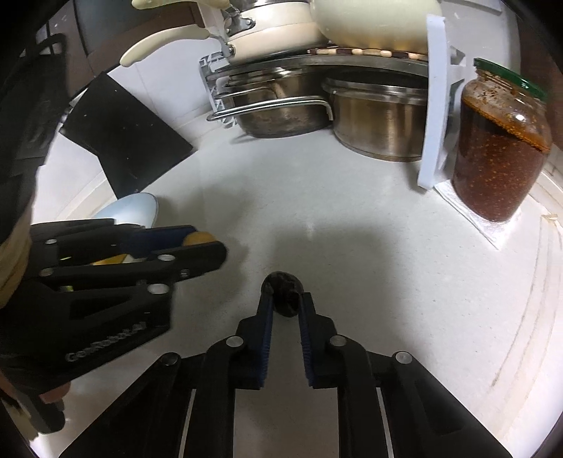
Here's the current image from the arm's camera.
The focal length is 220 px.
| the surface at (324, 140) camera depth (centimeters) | 28 |
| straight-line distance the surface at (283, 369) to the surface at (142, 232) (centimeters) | 12 |
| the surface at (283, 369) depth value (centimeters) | 12 |
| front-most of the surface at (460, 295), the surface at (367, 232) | surface at (460, 295) |
